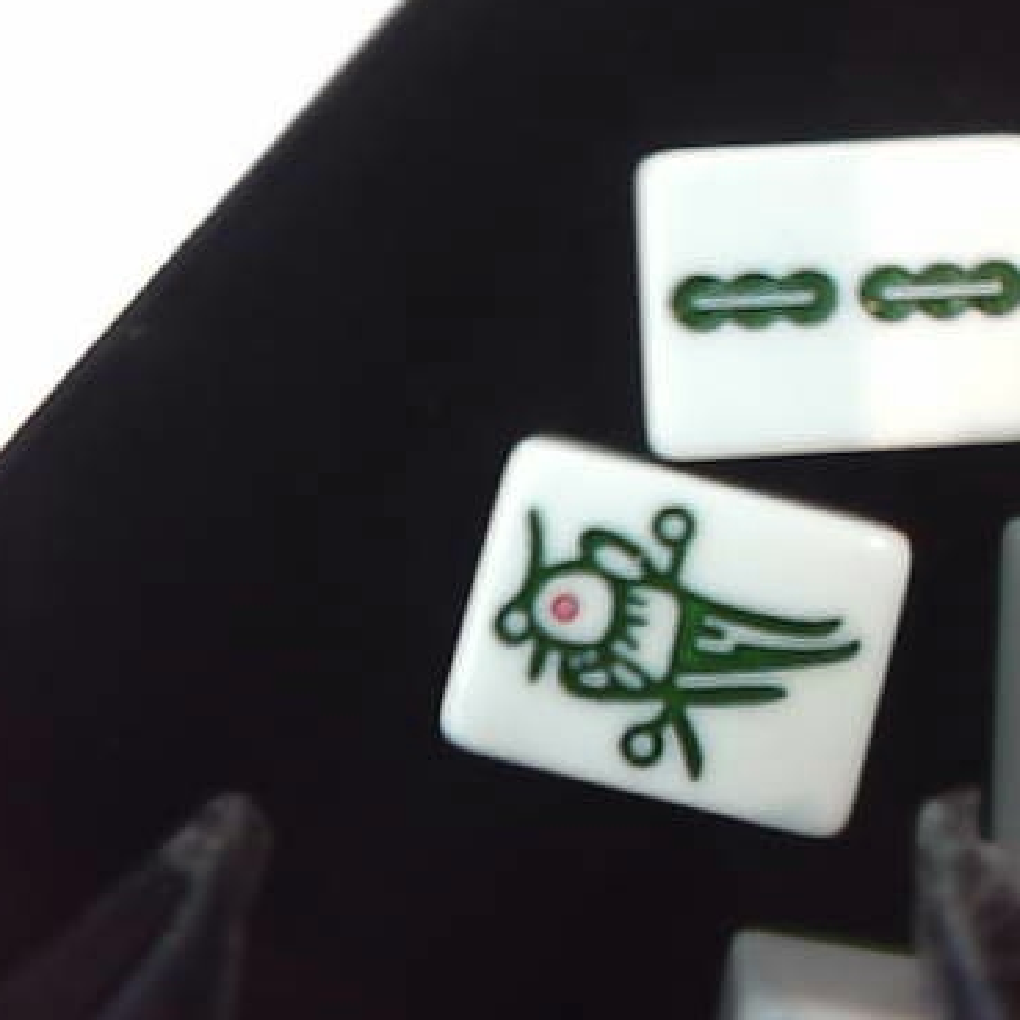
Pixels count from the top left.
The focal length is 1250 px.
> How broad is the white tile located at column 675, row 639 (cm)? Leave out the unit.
4.4
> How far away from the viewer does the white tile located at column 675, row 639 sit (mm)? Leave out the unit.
129
